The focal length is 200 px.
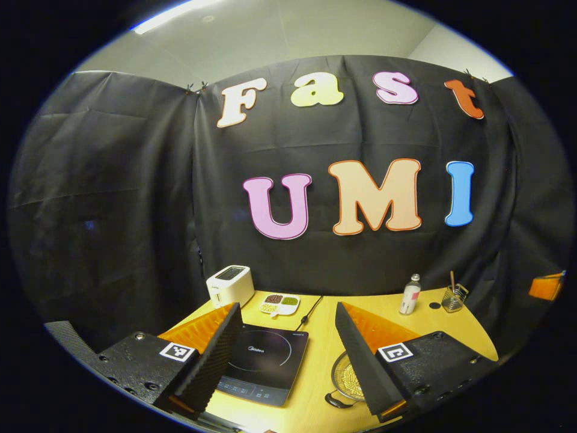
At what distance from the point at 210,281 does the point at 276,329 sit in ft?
1.138

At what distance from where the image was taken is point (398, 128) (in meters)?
0.545

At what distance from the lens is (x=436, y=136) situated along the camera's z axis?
0.498 m

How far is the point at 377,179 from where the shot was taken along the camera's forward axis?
0.605m

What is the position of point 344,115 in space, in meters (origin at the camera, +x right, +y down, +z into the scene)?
(0.210, -0.435, 0.617)

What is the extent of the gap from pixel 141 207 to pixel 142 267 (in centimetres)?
31.3

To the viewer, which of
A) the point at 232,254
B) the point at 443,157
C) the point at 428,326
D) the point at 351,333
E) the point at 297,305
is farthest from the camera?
the point at 232,254

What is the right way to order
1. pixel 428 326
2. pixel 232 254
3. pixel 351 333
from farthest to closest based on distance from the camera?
pixel 232 254
pixel 428 326
pixel 351 333

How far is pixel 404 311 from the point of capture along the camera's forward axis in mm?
502

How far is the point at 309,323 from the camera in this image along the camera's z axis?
582mm

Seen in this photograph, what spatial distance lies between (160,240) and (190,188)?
1.175 ft

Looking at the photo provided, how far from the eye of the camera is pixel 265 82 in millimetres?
720

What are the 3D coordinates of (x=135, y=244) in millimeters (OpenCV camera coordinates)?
(-681, 137, 647)

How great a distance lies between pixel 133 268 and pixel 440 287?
4.457ft

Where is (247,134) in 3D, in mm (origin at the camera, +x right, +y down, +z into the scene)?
(-182, -417, 776)

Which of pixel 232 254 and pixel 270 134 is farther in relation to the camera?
pixel 232 254

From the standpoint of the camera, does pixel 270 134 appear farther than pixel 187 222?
No

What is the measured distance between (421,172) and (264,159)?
61.5cm

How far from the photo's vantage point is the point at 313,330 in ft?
1.775

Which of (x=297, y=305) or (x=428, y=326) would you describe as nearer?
(x=428, y=326)

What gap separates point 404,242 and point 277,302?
57.4cm

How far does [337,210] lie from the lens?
2.250 ft

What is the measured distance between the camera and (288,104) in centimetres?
69.1
